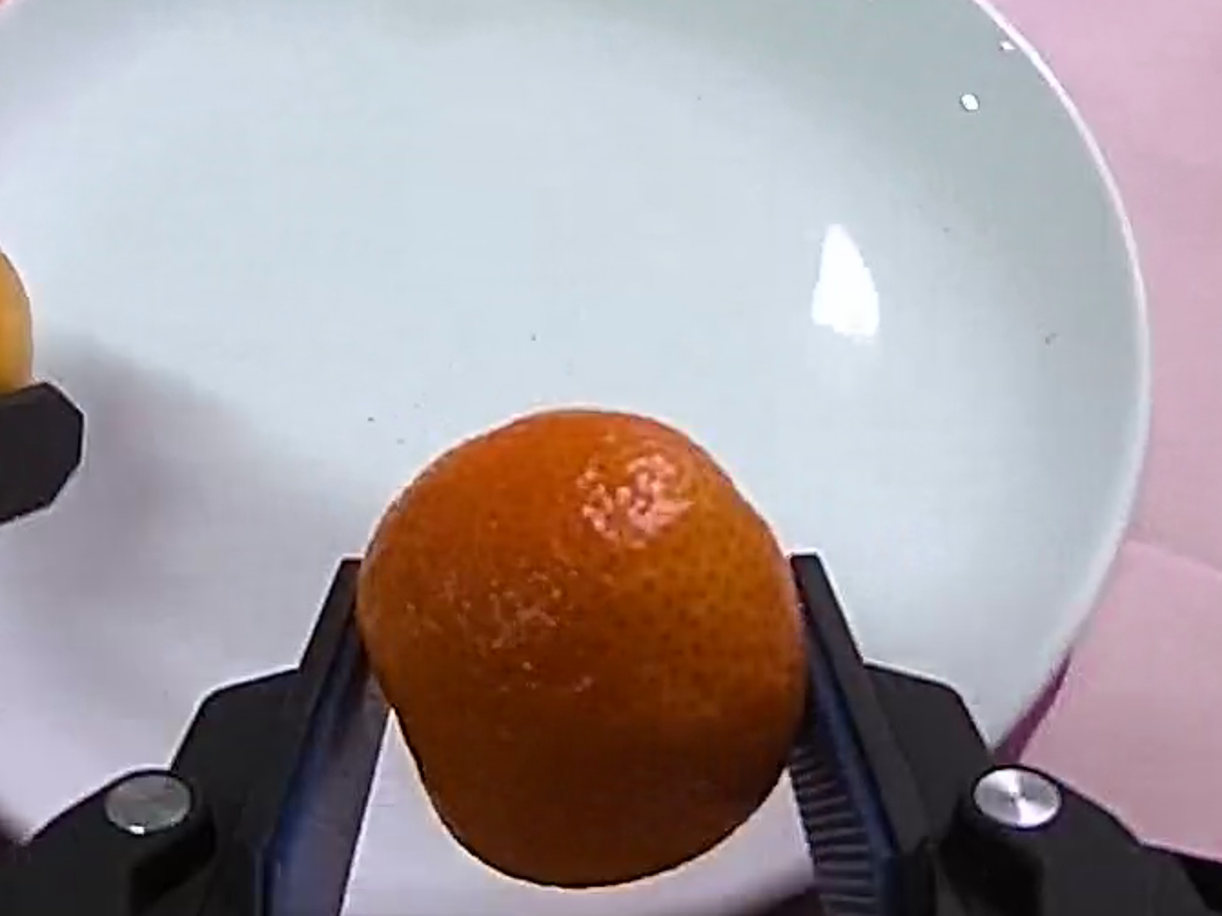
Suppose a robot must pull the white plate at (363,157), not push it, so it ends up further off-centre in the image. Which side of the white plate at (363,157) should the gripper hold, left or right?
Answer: left
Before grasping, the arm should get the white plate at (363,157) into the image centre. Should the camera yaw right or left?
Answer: left
